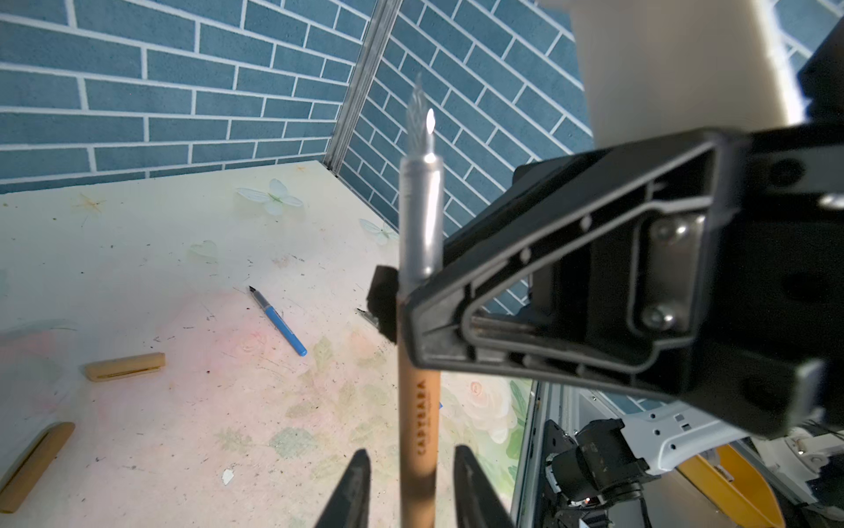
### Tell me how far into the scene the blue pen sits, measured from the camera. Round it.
41 centimeters

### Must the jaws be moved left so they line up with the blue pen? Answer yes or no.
yes

